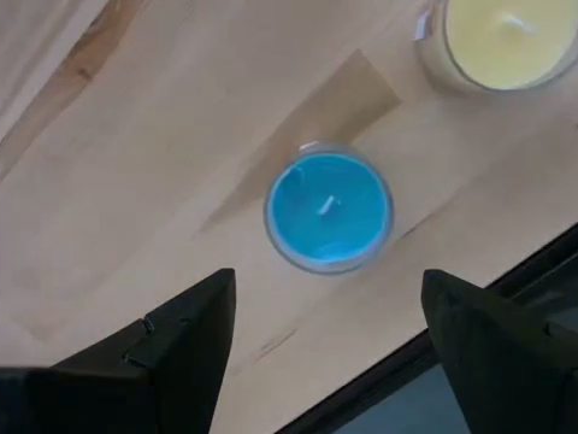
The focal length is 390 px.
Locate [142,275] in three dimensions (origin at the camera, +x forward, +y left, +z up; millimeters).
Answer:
(220, 82, -33)

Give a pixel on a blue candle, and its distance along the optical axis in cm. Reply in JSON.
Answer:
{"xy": [329, 207], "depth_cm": 16.1}

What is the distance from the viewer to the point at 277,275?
0.213m

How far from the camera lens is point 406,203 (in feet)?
0.638

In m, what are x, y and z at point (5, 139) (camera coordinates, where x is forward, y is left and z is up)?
(0.203, 0.148, 0.041)

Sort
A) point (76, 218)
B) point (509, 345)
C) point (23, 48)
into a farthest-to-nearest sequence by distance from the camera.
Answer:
point (76, 218) → point (23, 48) → point (509, 345)

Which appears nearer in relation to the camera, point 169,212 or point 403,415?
point 169,212

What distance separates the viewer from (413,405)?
0.756 ft

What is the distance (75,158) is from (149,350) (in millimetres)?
175

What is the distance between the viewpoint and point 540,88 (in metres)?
0.173

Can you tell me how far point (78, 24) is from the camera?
0.602ft

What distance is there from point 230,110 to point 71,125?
83 millimetres

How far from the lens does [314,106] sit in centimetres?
18.5

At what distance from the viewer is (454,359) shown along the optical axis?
0.284 ft

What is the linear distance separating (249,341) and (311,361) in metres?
0.038

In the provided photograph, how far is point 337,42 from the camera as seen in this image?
0.176 metres

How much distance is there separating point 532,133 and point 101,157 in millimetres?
212

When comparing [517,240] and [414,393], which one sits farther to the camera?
[414,393]
